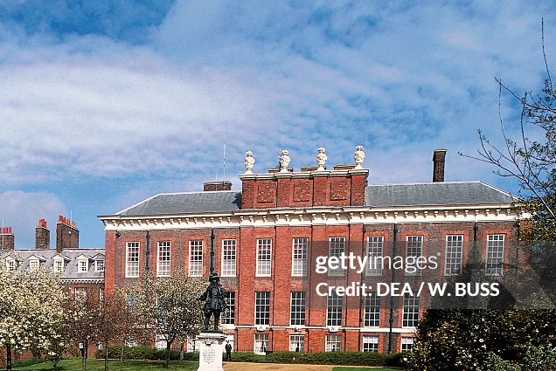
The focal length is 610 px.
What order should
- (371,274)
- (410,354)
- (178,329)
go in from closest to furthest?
(410,354) → (178,329) → (371,274)

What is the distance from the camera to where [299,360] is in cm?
4124

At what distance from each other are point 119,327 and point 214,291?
5.39 meters

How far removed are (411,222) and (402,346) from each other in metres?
8.47

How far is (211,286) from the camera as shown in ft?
86.6

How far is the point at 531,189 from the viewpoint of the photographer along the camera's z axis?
29.4ft

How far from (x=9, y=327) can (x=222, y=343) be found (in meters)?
9.11

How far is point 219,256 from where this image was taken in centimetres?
4632

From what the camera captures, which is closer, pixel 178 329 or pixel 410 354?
pixel 410 354

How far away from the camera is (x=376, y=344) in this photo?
43.1 metres

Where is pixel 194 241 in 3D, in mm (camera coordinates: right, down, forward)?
(-6434, 4307, 46723)

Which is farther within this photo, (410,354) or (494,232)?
(494,232)

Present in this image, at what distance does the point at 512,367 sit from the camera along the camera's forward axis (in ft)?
42.9

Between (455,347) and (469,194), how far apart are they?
2968 centimetres

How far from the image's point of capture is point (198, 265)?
4654cm

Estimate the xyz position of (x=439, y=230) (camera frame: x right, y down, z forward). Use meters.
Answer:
(10.82, 3.08, 42.97)

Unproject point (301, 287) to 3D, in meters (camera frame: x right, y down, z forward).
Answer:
(1.60, 7.39, 44.78)

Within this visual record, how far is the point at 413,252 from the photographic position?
142 ft

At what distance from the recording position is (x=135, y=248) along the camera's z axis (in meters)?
47.6

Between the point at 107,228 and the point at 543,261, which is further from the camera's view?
the point at 107,228

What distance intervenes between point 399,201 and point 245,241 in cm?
1156

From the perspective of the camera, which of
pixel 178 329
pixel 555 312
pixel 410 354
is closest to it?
pixel 555 312

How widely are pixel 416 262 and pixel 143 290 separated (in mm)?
18532
